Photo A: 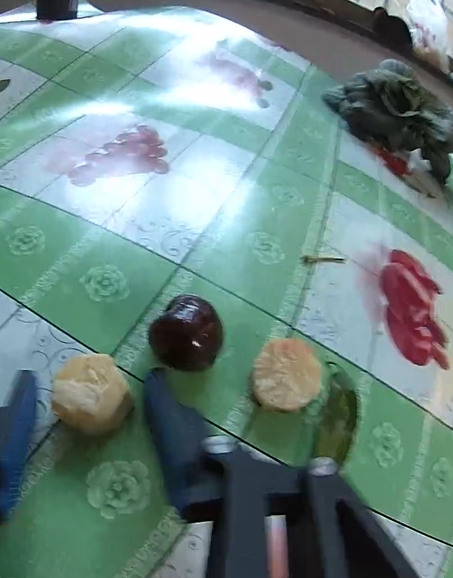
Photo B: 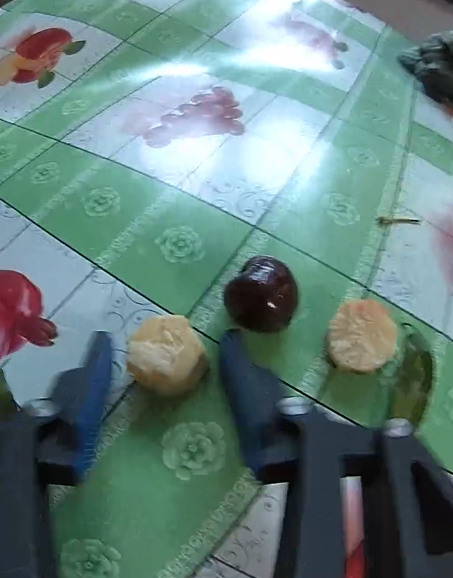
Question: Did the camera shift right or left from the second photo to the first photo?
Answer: right

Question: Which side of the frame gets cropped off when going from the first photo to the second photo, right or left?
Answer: right

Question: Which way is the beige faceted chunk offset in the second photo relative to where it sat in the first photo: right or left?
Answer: right

